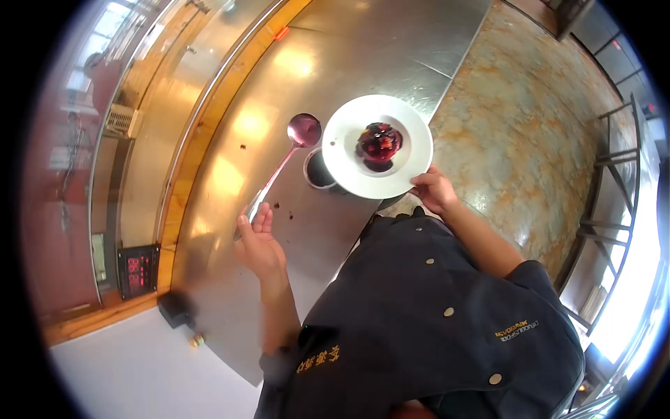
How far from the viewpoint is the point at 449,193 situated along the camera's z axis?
421 mm

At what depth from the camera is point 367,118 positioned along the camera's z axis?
47.5 cm

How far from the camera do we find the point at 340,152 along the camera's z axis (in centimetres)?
49.4

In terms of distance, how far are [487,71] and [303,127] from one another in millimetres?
1770

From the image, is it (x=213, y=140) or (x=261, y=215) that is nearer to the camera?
(x=261, y=215)

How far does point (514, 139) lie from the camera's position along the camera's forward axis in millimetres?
1259

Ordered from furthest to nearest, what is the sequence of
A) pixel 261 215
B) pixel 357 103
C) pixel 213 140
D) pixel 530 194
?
pixel 530 194
pixel 213 140
pixel 357 103
pixel 261 215

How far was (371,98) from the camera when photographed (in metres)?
0.463

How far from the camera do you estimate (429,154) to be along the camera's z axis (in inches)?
17.88

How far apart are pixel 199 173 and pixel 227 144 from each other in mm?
244

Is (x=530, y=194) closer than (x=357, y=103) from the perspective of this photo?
No

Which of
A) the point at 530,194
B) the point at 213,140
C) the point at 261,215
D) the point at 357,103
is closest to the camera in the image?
the point at 261,215

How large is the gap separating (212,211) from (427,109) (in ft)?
3.525

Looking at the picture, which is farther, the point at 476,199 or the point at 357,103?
the point at 476,199

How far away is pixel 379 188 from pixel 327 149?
15.3 centimetres

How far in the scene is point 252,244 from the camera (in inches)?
13.33

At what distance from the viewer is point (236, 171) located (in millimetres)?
882

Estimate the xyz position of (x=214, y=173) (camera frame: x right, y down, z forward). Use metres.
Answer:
(-0.666, -0.196, 0.905)

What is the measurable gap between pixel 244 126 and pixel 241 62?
1.177ft

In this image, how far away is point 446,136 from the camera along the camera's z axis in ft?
4.743

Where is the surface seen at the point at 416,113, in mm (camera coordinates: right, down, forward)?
(160, -234, 449)

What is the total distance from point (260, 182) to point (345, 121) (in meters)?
0.556

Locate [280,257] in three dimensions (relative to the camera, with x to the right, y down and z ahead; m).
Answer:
(-0.128, 0.085, 0.380)
